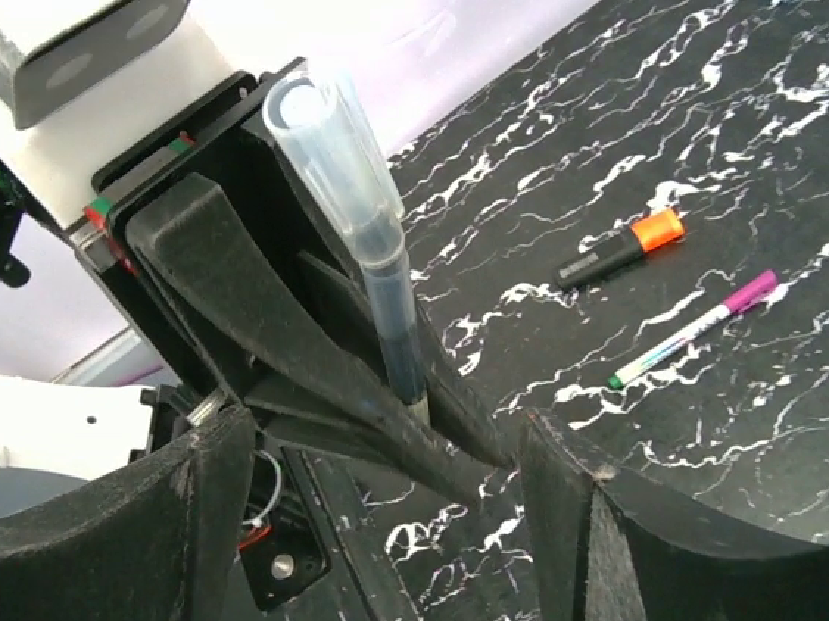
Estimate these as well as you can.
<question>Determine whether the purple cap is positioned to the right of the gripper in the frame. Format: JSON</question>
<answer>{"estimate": true}</answer>
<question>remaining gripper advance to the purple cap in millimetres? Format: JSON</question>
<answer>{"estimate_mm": 240}</answer>
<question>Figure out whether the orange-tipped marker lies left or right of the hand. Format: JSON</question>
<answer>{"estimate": "right"}</answer>
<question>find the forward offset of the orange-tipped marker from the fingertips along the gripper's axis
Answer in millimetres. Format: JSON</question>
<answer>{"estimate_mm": 316}</answer>
